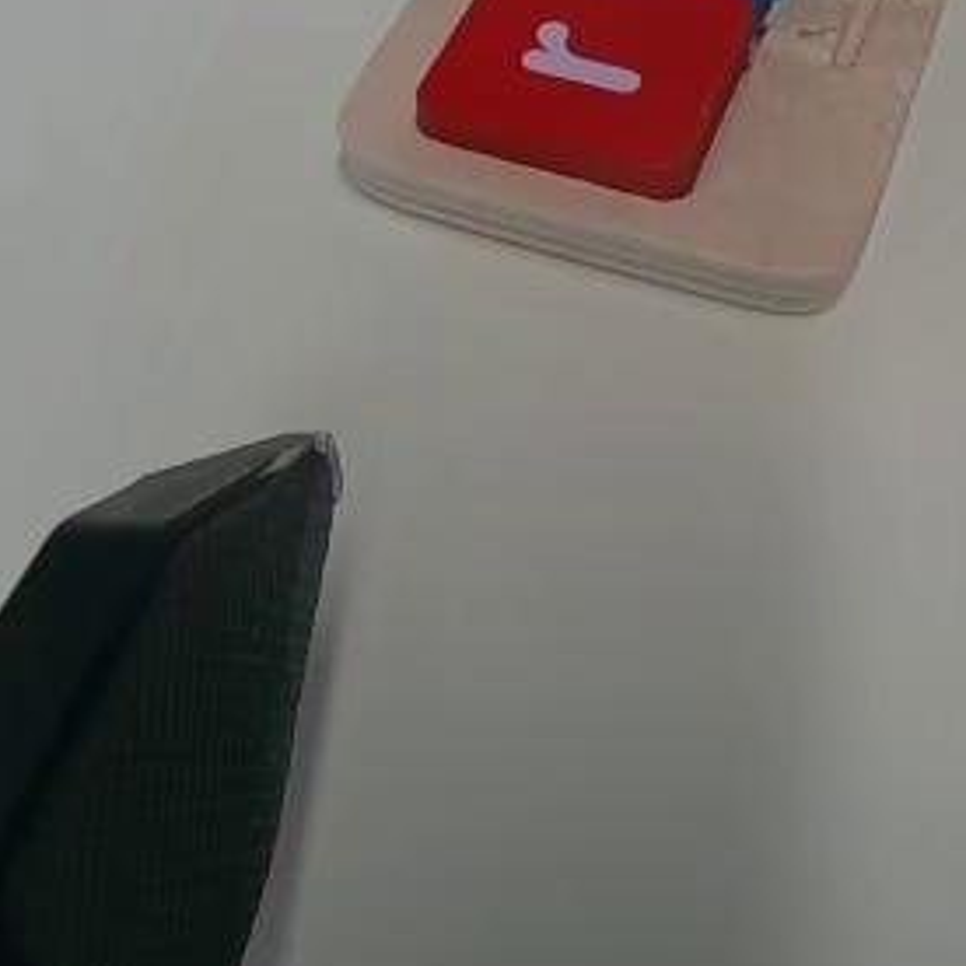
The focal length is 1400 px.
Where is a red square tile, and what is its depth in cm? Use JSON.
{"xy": [593, 64], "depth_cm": 15.5}
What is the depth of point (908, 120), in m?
0.173
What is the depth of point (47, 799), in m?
0.062
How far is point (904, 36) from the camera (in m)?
0.173
